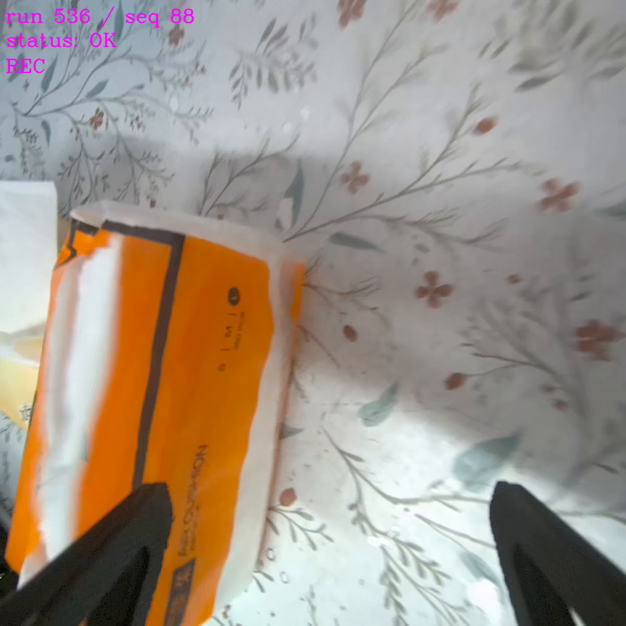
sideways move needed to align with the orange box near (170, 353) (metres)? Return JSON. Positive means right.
{"right_m": -0.05}
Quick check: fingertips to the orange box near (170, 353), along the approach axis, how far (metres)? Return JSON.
{"answer_m": 0.03}
